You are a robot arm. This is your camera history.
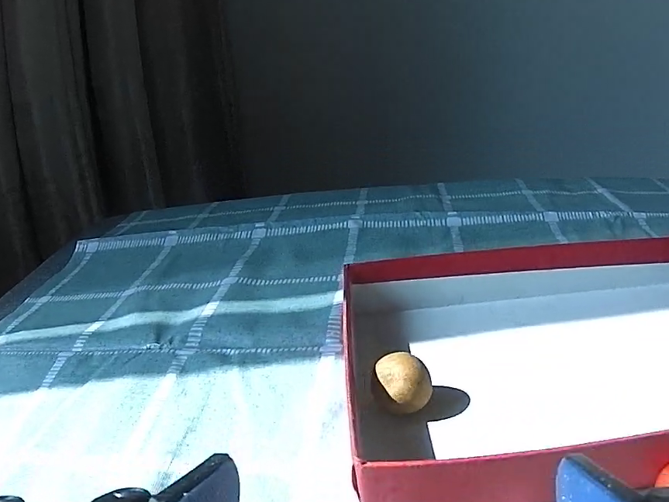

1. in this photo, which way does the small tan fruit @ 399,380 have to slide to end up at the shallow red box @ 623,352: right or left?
Right
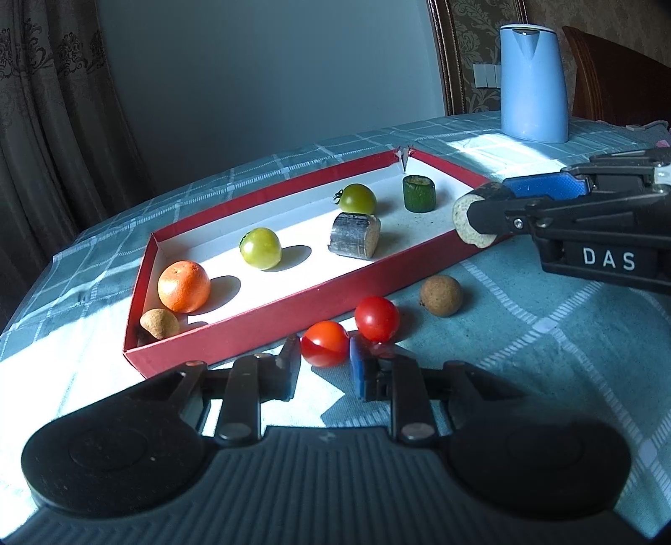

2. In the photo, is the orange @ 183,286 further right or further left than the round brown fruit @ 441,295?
Left
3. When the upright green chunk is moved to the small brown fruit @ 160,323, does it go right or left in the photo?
Left
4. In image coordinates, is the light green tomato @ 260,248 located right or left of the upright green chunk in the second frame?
Left
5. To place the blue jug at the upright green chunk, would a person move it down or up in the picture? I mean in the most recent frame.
Down
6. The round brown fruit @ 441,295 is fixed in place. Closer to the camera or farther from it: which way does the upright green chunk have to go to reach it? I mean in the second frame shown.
Closer
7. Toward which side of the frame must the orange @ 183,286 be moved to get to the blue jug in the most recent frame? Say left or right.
Right
